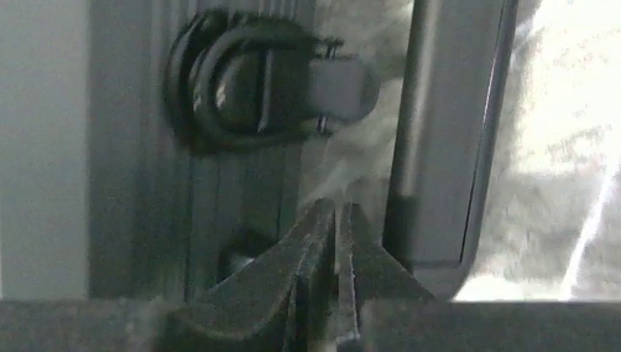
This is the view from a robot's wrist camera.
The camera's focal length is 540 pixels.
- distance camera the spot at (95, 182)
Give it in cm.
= 10.3
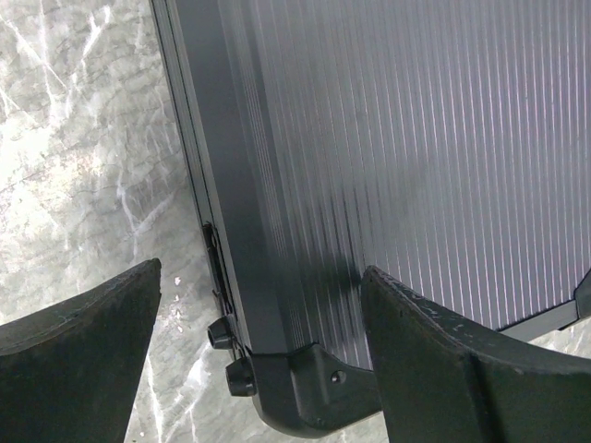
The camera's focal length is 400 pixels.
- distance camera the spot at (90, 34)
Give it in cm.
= 19.1
